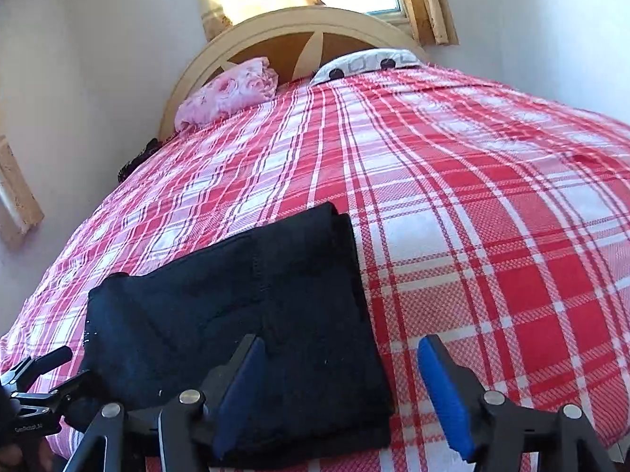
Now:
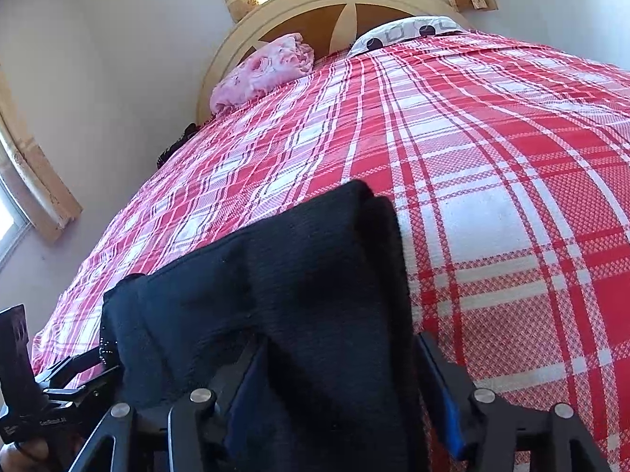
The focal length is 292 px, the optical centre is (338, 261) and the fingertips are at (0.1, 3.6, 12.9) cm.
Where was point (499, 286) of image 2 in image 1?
[424, 276]
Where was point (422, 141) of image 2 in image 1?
[373, 174]
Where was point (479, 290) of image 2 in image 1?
[410, 278]
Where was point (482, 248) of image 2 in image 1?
[413, 251]
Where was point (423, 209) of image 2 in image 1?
[371, 226]
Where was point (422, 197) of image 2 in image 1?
[370, 217]
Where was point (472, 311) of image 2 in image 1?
[406, 292]
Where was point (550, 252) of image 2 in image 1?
[462, 254]
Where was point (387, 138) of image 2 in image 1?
[344, 170]
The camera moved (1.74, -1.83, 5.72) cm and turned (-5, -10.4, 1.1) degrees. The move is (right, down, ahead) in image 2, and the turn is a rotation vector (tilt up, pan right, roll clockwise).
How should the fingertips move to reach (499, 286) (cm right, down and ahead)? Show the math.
In image 1: (424, 276)
Lens distortion: significant, but it mostly cancels in the depth
Without the rotation = (424, 276) rotated by (5, 10.4, -1.1) degrees = (486, 248)
Parallax in y = 248 - 286 = -38 px
Pixels from centre = 248 - 261 = -13 px
Depth = (focal length * move down - pixels from centre * move ahead) / parallax = (292 * (-1.83) - (-13) * 5.72) / (-38) = (-534.36 - (-74.36)) / (-38) = -460 / (-38) = 12.1 cm
Right of the camera ~ 7.5 cm
Down from the camera ~ 1.1 cm
From the fingertips = (right, down, depth) - fingertips = (7.5, 1.1, 12.1) - (0.1, 3.6, 12.9) = (7.4, -2.5, -0.8) cm
Between the fingers? no
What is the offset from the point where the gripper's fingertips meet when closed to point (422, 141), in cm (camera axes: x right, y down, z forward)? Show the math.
In image 1: (373, 174)
Lens distortion: too large to triangulate
Depth by eye ~ 22.5 cm
Right of the camera ~ 7.1 cm
Down from the camera ~ -10.2 cm
From the fingertips = (right, down, depth) - fingertips = (7.1, -10.2, 22.5) - (0.1, 3.6, 12.9) = (7.0, -13.8, 9.6) cm
Between the fingers? no
